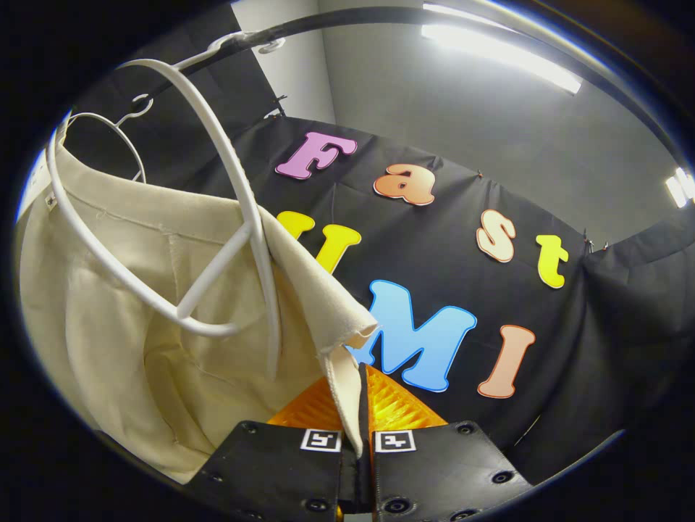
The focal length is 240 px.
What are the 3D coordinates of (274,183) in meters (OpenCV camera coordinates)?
(-0.290, -0.346, 0.844)

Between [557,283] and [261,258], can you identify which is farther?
[557,283]

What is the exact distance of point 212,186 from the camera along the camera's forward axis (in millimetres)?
796

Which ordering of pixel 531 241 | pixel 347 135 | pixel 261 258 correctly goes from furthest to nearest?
pixel 347 135 > pixel 531 241 > pixel 261 258

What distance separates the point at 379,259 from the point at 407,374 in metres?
0.404

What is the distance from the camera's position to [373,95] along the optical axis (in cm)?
176.6

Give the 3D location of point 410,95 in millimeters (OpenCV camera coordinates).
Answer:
(562, -1784, 1606)

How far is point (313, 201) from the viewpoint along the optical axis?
802 millimetres

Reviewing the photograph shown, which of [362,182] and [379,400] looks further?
[362,182]

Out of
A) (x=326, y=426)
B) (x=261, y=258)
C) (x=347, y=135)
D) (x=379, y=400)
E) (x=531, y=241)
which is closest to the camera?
(x=326, y=426)

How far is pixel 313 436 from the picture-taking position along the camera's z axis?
61 mm

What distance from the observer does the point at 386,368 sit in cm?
58.9

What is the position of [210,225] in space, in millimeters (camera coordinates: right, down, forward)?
(-97, -29, 142)

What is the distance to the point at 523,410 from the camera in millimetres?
484

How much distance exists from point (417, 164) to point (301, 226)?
58.4 centimetres

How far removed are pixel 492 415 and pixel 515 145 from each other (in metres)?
2.403

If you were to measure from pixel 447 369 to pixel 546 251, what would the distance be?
2.315 feet

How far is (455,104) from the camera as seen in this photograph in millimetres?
1487

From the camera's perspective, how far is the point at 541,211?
2.692 feet

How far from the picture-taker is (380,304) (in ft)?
2.173

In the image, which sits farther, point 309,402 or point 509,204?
point 509,204

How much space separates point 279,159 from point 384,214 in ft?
1.815

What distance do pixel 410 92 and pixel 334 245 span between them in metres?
2.030
